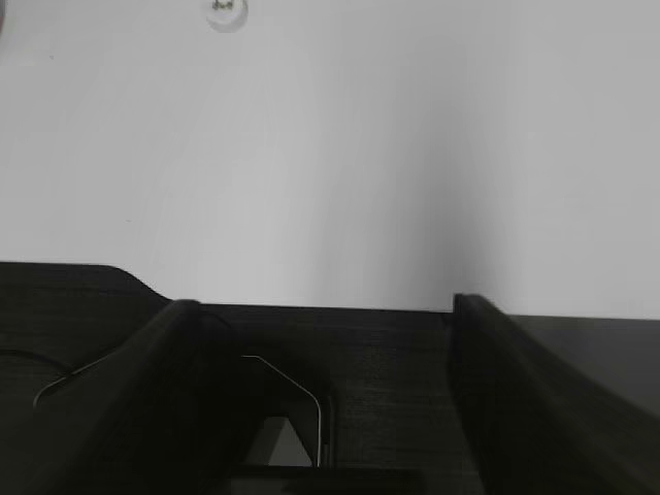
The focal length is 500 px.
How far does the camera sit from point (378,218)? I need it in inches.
12.8 in
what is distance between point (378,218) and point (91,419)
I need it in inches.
10.4 in
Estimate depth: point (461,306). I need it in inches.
4.4 in
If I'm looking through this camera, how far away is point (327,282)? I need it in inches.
12.6 in
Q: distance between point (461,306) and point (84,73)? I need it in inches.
13.0 in
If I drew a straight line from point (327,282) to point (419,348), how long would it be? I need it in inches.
38.5 in
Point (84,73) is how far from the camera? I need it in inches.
13.6 in
